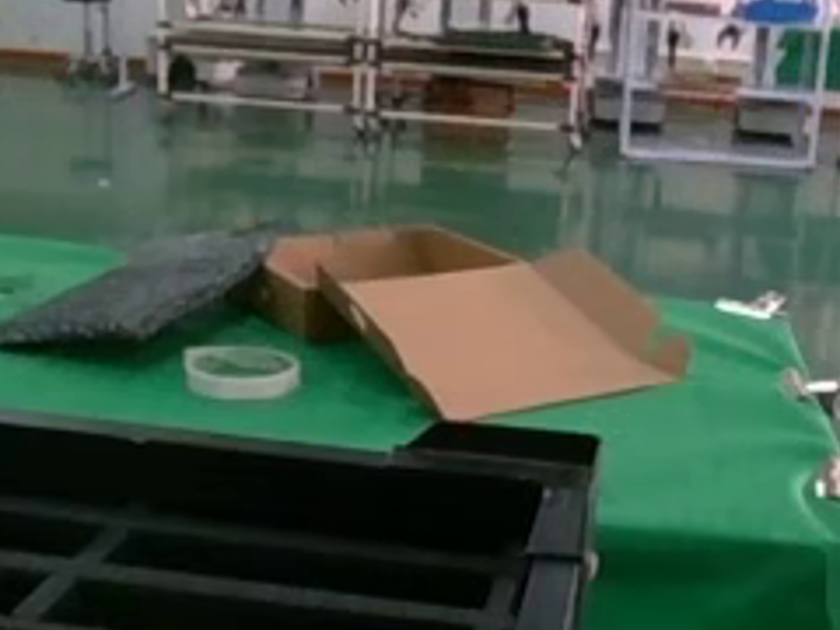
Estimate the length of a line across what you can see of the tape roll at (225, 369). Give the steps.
Physical size: about 8.7 cm
Edges: (187, 374), (299, 374)
Apparent size = 299 - 187 = 112 px
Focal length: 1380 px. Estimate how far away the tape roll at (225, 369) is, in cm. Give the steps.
Depth = focal length * physical size / apparent size = 1380 * 8.7 / 112 = 107.2 cm
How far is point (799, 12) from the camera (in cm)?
601.6
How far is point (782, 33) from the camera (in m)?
6.171
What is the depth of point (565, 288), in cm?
128.3
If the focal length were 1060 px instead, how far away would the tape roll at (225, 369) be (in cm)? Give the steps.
Depth = focal length * physical size / apparent size = 1060 * 8.7 / 112 = 82.3 cm
